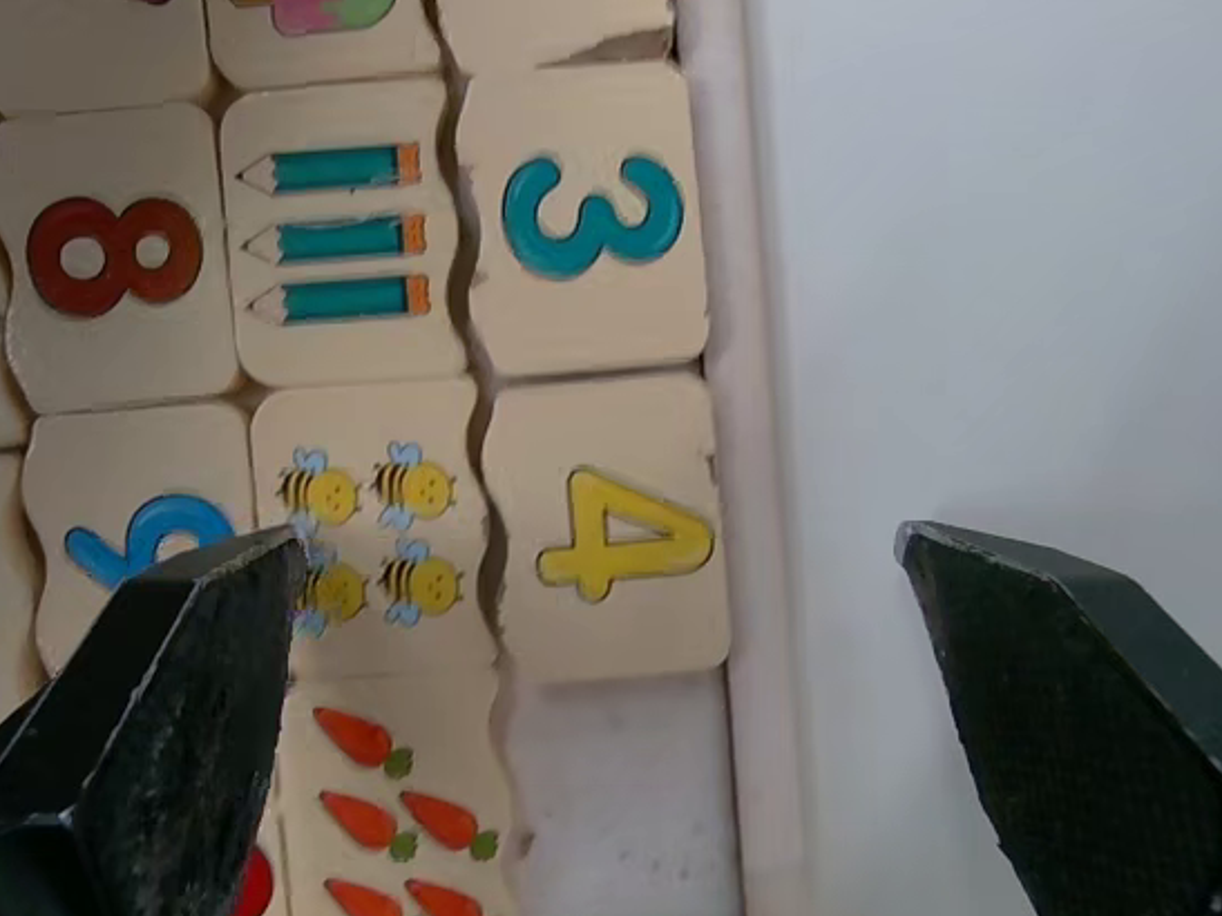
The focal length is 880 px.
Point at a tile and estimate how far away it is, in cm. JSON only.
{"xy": [333, 188], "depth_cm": 10.3}
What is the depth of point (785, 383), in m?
0.106
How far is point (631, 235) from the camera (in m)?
0.102
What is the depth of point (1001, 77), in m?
0.105
